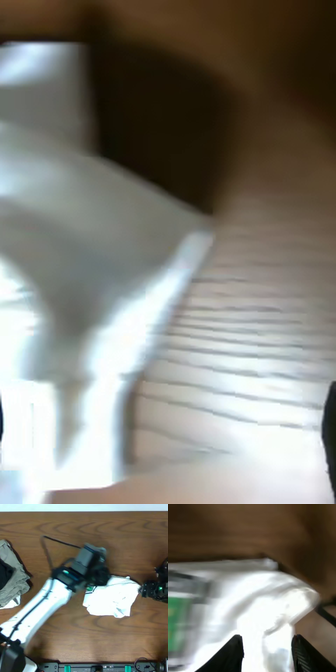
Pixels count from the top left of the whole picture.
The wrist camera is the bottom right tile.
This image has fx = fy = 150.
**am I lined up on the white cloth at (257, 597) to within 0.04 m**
No

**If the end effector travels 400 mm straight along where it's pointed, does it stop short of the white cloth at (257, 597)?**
No

